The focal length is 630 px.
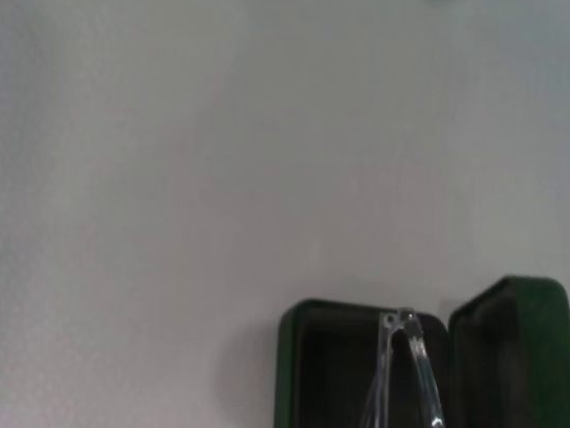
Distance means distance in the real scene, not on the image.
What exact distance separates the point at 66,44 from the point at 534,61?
0.770 ft

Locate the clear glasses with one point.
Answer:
[429,393]

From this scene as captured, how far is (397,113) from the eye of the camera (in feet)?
0.940

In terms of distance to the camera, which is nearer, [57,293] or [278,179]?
[57,293]

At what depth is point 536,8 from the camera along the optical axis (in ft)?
1.164

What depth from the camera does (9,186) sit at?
211 millimetres

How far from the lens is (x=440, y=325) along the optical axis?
0.238 m

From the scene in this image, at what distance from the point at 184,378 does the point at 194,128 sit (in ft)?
0.308

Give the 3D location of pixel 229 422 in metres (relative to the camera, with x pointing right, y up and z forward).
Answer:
(-0.018, -0.069, 0.210)

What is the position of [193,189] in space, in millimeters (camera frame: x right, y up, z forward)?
(-34, 9, 235)

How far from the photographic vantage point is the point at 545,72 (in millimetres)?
337

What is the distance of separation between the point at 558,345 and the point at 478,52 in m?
0.188

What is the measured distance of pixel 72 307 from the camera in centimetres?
20.4

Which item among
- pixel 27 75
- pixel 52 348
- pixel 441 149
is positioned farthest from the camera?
pixel 441 149

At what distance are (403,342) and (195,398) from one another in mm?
77

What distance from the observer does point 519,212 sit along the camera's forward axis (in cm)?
29.2

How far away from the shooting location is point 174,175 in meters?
0.234
